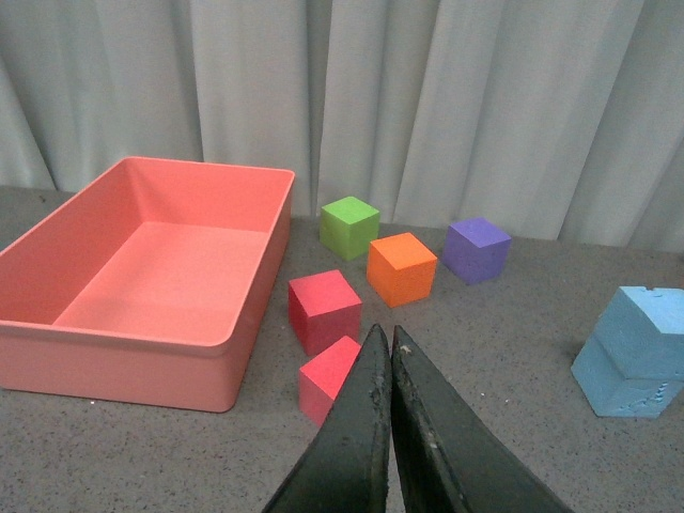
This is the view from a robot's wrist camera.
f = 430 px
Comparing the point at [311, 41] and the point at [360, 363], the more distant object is the point at [311, 41].
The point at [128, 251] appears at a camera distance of 588 mm.
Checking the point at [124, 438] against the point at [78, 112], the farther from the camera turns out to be the point at [78, 112].
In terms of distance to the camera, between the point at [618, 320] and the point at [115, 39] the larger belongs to the point at [115, 39].
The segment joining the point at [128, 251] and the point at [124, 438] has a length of 300 mm.
